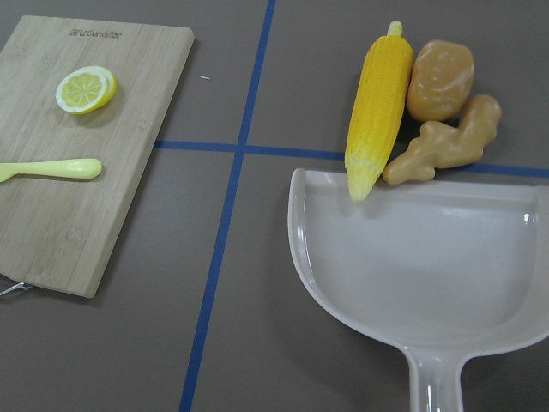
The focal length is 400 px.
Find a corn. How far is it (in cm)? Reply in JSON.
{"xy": [378, 109], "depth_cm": 37.0}
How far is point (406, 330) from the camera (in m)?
0.332
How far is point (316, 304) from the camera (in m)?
0.350
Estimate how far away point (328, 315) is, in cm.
34.5
